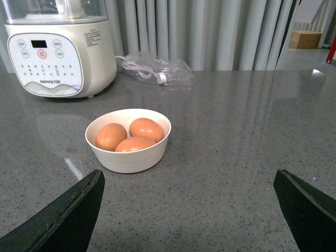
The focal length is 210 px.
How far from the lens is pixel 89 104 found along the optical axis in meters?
0.475

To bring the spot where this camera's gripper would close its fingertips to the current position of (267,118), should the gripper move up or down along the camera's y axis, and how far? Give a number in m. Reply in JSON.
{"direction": "up", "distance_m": 0.043}

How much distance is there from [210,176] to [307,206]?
0.195m

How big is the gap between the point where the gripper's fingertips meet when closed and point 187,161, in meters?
0.198

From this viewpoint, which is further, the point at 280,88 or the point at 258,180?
the point at 280,88

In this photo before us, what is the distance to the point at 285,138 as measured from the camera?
344 millimetres

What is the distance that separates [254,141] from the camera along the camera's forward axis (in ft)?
1.106

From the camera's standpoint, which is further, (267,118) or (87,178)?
(267,118)

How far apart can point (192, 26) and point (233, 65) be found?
0.194 metres

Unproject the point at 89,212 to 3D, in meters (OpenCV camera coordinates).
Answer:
(-0.033, 0.035, 0.086)

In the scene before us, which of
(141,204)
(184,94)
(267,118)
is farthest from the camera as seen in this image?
(184,94)

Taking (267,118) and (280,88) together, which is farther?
(280,88)

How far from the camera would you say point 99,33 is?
0.452 meters

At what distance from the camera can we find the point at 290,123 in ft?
1.269

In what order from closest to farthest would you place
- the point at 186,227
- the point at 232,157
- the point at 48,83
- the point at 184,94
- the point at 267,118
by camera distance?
1. the point at 186,227
2. the point at 232,157
3. the point at 267,118
4. the point at 48,83
5. the point at 184,94

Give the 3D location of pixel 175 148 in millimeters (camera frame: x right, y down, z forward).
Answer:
(10, 31, 323)

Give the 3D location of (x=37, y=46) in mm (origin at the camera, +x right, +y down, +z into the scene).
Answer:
(-255, -158, 401)

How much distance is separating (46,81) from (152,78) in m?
0.272

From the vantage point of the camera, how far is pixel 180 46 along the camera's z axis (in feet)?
2.210

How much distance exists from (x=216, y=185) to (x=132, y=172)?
108 millimetres

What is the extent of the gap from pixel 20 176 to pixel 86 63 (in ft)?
0.834

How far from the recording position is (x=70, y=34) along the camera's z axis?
0.396 m

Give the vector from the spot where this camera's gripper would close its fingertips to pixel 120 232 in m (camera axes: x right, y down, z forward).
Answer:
(-0.055, 0.080, 0.105)

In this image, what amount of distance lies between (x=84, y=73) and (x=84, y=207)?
0.408m

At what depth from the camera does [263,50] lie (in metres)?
0.679

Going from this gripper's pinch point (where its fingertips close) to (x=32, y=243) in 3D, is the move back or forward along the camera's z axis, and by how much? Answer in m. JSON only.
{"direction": "back", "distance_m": 0.041}

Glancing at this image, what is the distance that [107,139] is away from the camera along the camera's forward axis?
0.280 meters
